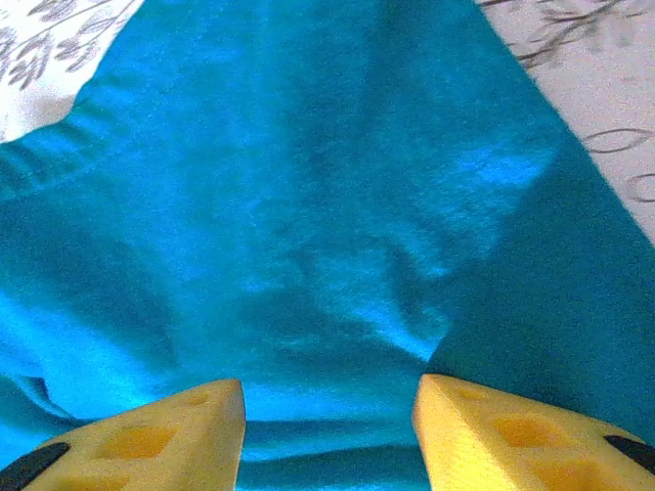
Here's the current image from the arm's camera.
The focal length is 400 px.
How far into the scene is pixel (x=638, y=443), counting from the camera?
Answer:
Around 6.1 centimetres
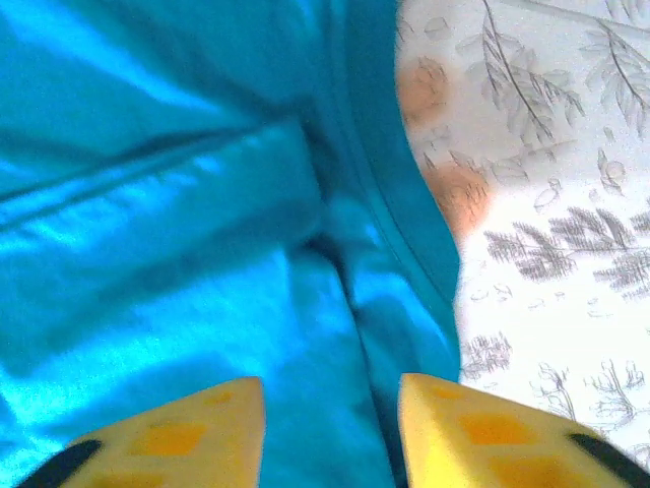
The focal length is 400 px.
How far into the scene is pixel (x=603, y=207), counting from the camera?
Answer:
Around 13.8 centimetres
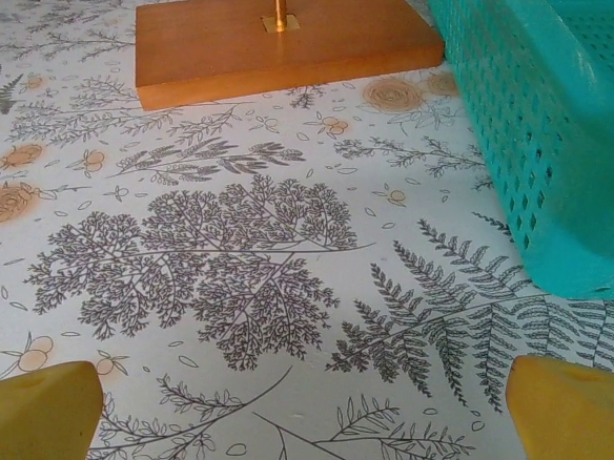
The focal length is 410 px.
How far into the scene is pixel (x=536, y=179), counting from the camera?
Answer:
Around 15.4 centimetres
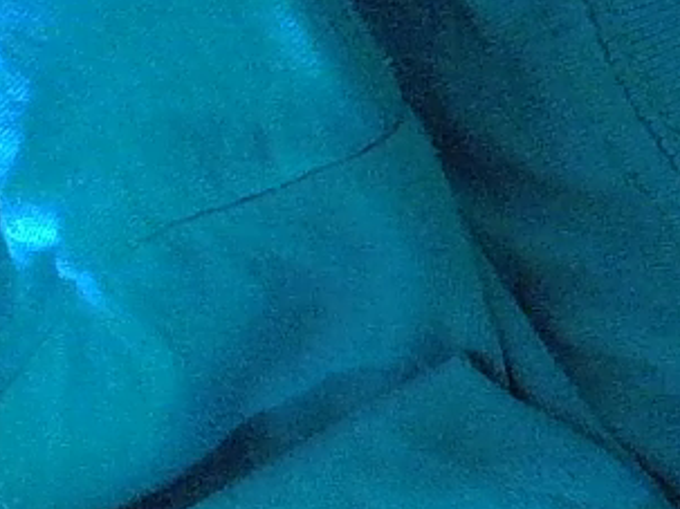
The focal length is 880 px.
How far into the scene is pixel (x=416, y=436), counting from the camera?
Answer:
Around 10.7 centimetres
